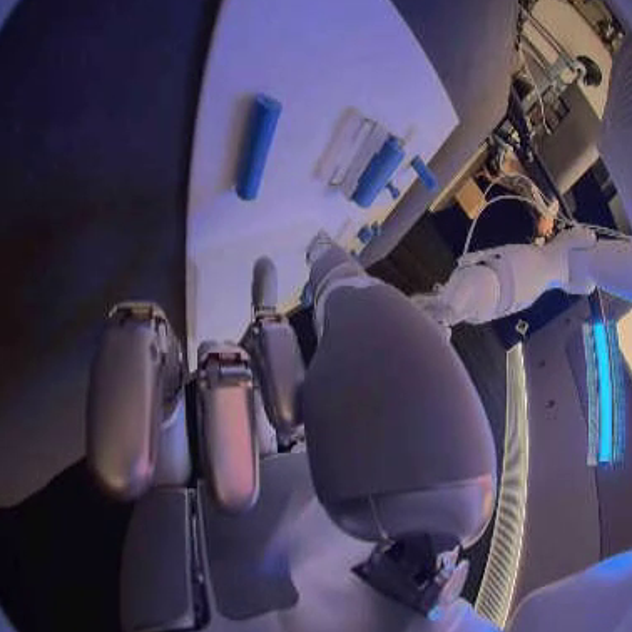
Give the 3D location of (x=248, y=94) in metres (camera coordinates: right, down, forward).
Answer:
(-0.033, -0.088, 0.088)

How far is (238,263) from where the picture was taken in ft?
0.631

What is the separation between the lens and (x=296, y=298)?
40.8 centimetres

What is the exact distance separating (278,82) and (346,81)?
5.3cm

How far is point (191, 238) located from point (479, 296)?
43.2 cm

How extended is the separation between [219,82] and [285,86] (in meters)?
0.038

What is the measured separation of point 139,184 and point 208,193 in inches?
1.62

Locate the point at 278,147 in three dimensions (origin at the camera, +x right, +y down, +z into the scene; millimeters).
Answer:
(-24, -86, 128)

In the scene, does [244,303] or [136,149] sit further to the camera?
[244,303]

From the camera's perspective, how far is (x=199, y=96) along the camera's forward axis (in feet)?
0.247

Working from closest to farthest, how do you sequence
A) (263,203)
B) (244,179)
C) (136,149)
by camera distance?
(136,149) < (244,179) < (263,203)

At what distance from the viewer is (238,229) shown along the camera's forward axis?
161 millimetres

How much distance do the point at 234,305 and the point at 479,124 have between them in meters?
0.562

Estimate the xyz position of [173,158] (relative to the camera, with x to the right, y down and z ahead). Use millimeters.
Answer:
(-72, -64, 89)

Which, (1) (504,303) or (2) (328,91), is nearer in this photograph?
(2) (328,91)

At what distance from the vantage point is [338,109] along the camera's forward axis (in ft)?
0.436

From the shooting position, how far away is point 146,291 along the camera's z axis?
0.135 meters

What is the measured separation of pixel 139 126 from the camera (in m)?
0.066

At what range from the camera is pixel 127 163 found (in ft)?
0.239

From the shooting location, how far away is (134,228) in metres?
0.098

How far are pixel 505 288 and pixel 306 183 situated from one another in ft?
1.321

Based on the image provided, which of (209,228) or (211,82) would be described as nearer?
(211,82)

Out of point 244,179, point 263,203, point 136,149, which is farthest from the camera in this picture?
point 263,203
